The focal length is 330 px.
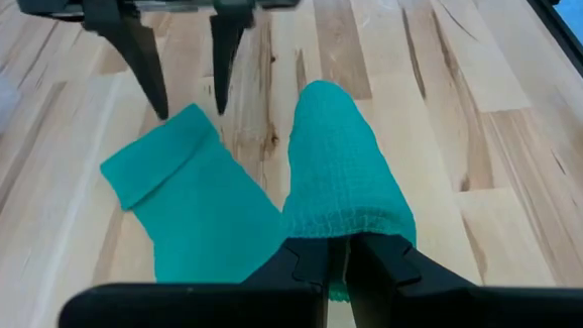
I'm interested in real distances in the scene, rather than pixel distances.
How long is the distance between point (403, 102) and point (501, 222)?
0.13 metres

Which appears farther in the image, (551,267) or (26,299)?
(26,299)

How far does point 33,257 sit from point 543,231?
38.6 centimetres

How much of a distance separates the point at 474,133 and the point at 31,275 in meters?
0.37

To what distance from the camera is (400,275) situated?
6.0 cm

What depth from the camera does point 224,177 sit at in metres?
0.28

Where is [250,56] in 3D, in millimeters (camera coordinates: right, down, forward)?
(-45, -119, 360)

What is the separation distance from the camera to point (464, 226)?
0.23m

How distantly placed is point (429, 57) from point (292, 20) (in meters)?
0.16

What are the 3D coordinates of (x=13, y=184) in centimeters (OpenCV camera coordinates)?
(-25.9, 1.9, 30.5)

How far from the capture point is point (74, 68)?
390 mm

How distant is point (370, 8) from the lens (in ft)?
1.23

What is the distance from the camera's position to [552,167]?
246mm

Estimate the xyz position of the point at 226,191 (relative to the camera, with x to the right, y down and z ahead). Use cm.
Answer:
(-5.4, 2.2, 26.9)

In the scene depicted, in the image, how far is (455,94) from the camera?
0.964 feet

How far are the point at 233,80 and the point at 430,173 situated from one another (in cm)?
21.4

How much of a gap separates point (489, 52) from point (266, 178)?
251 mm

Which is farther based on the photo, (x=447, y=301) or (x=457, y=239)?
(x=457, y=239)

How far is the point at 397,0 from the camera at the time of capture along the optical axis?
376 millimetres

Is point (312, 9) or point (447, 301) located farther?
point (312, 9)

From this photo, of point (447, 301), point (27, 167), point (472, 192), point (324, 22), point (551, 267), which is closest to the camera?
point (447, 301)

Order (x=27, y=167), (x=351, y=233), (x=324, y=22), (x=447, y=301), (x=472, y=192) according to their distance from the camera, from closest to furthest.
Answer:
(x=447, y=301) < (x=351, y=233) < (x=472, y=192) < (x=27, y=167) < (x=324, y=22)

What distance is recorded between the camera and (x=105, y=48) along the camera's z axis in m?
0.40
